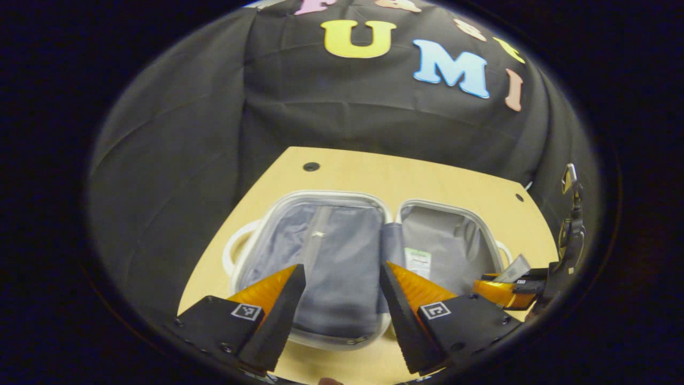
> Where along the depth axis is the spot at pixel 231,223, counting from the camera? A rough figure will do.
37 cm
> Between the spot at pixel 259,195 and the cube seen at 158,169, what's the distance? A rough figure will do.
There isn't a cube in this view.
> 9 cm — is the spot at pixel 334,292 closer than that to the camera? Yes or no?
no
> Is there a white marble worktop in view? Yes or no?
no
